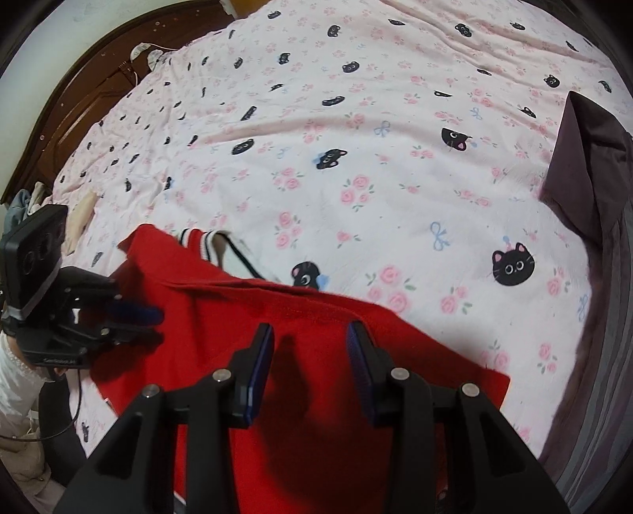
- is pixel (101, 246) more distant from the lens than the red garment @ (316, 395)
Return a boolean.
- true
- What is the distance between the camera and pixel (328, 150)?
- ~0.211 m
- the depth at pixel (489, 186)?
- ~0.146 m
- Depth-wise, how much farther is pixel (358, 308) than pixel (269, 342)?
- ~0.027 m
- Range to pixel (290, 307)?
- ~0.137 m
